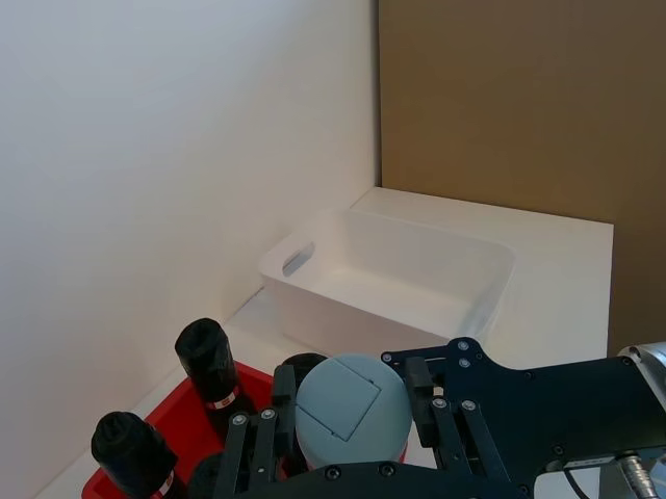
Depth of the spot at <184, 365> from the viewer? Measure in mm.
359 mm.

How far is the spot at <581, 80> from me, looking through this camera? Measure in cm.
69.9 cm.

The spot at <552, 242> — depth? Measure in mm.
739 mm.

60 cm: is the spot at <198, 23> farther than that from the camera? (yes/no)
No.

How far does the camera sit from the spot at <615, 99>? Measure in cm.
68.7 cm.

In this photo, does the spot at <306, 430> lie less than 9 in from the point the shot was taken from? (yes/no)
Yes.

